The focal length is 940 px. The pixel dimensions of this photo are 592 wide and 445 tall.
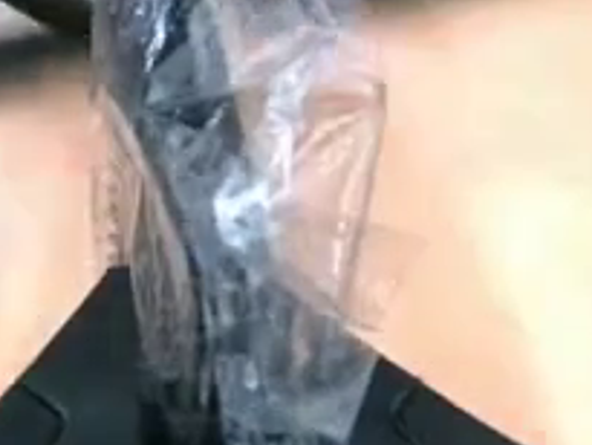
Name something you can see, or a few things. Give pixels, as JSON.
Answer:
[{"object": "clear bag", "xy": [235, 417]}]

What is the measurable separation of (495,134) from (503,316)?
0.132 m

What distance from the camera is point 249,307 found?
73 mm

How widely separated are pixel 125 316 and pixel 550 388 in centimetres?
28.7

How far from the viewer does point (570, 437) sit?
0.336 m

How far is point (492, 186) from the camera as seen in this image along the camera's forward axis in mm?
456

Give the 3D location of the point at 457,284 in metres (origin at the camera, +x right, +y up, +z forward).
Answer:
(0.062, -0.024, 0.407)

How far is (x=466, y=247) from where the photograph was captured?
0.424 m

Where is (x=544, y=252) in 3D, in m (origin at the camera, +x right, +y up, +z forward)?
(0.097, -0.011, 0.413)

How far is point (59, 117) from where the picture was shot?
61.0cm

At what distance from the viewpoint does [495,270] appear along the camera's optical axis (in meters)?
0.410

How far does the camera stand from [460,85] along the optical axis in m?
0.537

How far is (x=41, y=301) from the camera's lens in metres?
0.448
